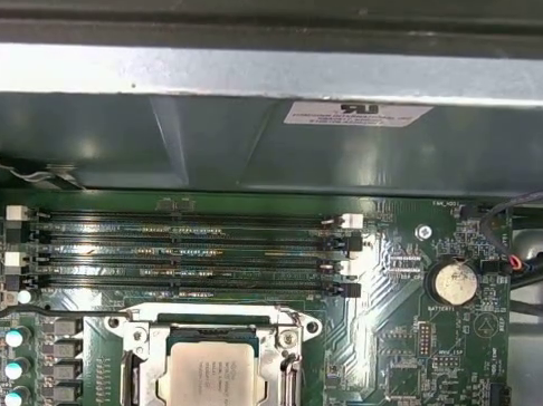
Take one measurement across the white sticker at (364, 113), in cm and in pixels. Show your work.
Real span ≈ 2.9 cm
Edge pixels: (290, 112), (421, 115)
Span in the image = sqrt((421 - 290)^2 + (115 - 112)^2) = 131 px
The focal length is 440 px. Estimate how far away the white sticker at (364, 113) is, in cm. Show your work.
Depth = focal length * real span / span in the image = 440 * 2.9 / 131 = 9.7 cm
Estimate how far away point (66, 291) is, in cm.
21.2
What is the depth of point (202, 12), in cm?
6.0
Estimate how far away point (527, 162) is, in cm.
13.6
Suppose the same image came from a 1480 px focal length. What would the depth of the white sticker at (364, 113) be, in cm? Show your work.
Depth = focal length * real span / span in the image = 1480 * 2.9 / 131 = 32.8 cm
